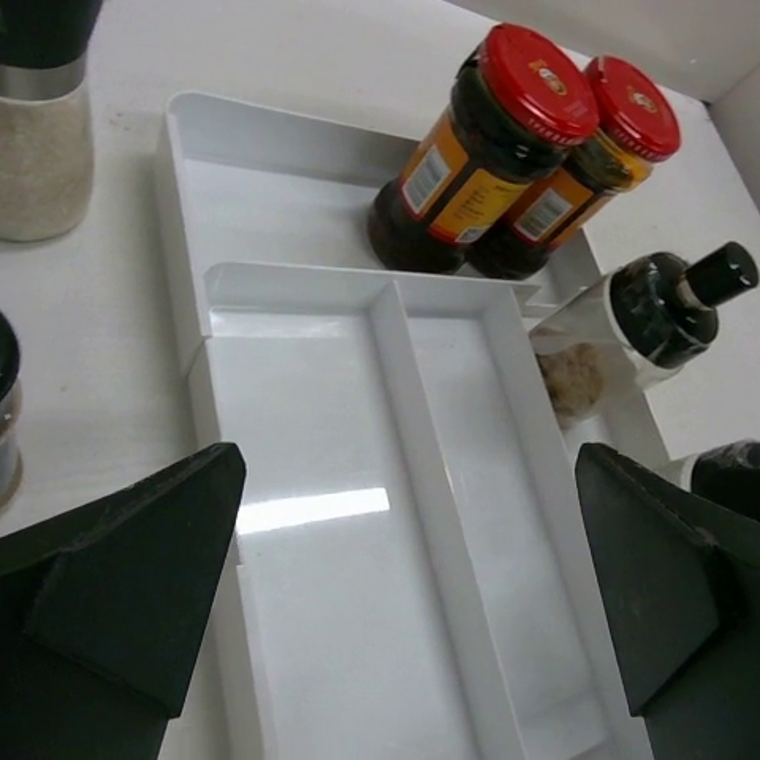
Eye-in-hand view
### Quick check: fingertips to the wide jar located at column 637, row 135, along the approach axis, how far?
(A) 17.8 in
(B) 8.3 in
B

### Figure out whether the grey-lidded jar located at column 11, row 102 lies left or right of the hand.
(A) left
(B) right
A

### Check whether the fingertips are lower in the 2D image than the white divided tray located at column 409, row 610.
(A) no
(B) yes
A

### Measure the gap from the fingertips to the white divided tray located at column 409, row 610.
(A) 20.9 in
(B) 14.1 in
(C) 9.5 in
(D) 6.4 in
D

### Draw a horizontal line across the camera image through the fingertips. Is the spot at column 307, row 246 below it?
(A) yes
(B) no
B

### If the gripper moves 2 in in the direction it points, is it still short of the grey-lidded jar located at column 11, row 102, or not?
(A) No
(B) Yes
B

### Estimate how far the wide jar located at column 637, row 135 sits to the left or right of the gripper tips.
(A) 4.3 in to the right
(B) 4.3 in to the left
A

